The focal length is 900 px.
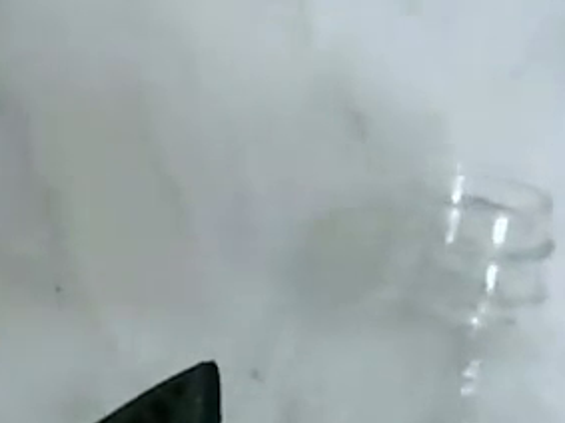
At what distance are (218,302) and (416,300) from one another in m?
0.031

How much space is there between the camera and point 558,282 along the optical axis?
0.136m

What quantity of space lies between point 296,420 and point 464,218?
4.3 cm

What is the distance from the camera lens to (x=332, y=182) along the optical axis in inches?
5.35

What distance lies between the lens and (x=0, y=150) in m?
0.138

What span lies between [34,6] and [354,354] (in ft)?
0.231

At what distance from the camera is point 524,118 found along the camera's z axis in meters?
0.131

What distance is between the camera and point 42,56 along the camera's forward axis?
0.442 feet

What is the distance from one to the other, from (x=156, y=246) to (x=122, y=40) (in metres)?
0.031

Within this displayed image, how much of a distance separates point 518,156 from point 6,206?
78 mm

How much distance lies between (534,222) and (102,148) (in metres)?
0.065

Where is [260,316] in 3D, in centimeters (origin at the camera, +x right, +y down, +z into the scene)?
(-0.3, 1.7, 14.2)

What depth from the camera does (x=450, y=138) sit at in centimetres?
13.3

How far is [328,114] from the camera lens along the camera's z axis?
133mm

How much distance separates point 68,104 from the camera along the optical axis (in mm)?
136

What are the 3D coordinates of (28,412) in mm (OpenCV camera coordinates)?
(-43, 34, 149)

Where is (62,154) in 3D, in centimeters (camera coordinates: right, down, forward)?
(-3.3, -0.8, 13.8)

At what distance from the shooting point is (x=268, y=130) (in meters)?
0.135
